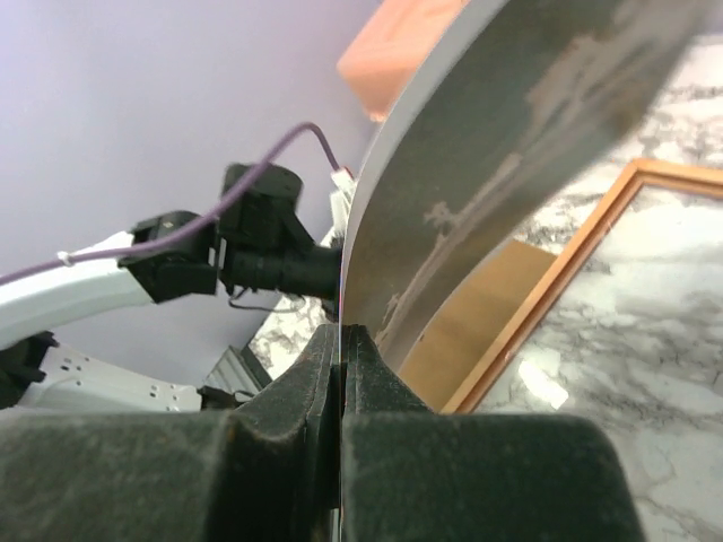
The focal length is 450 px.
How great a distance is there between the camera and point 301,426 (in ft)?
0.206

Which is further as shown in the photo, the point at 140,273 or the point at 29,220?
the point at 29,220

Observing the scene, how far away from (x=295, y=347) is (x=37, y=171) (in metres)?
0.492

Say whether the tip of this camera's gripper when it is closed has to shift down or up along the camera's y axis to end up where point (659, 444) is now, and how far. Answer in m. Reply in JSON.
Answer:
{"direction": "down", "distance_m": 0.124}

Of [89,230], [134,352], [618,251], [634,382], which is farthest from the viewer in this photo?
[134,352]

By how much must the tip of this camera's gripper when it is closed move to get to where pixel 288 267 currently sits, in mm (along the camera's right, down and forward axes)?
(-68, -26, 283)

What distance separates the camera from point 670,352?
1.301ft

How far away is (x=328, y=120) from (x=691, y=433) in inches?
30.69

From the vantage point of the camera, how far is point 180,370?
89.8cm

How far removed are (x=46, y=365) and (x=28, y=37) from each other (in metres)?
0.479

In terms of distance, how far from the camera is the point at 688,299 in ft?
1.341

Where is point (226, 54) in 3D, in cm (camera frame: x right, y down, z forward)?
(-24.2, -38.3, 77.0)

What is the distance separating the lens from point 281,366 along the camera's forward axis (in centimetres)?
77.9

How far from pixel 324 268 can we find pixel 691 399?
0.342 m

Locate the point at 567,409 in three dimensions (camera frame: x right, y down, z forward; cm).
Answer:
(19.9, 13.3, 43.1)

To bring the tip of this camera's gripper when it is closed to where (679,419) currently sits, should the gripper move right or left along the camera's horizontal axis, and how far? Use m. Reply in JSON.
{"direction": "right", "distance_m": 0.271}

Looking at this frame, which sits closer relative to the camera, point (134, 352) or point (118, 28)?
point (118, 28)

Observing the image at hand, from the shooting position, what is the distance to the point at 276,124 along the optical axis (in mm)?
850

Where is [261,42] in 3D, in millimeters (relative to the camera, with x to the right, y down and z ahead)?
(-186, -417, 794)

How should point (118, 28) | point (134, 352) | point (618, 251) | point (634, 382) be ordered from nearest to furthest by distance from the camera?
point (634, 382) < point (618, 251) < point (118, 28) < point (134, 352)

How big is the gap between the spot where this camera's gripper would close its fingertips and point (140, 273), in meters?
0.321

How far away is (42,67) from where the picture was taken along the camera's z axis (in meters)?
0.646

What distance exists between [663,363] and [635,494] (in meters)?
0.117

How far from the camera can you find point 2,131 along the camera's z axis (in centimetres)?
64.4

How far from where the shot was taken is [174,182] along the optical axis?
2.580 ft

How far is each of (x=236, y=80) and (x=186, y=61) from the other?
0.285ft

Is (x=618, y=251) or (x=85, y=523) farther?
(x=618, y=251)
